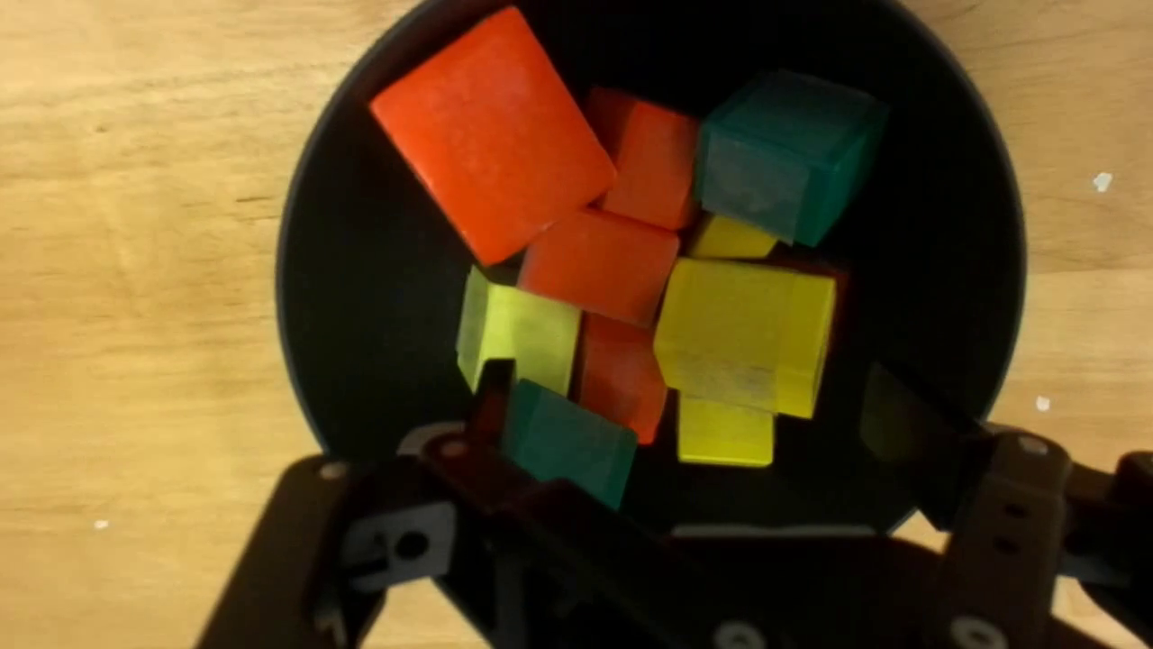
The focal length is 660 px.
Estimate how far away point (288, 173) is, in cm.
20.7
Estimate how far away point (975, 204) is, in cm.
15.0
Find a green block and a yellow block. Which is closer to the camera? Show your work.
Green block: pixel (790, 138), depth ≈ 15.1 cm
Yellow block: pixel (722, 431), depth ≈ 19.2 cm
Compare the depths: 15.1 < 19.2
Closer to the camera: green block
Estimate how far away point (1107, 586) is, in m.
0.114
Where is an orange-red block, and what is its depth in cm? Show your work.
Position in the image: (482, 120)
Endpoints: (439, 52), (552, 222)
Size in pixels = sqrt((552 - 439)^2 + (222 - 52)^2) = 204 px
Real size ≈ 4.6 cm
Distance from the camera = focal length * real size / size in pixels = 660 * 4.6 / 204 = 14.9 cm
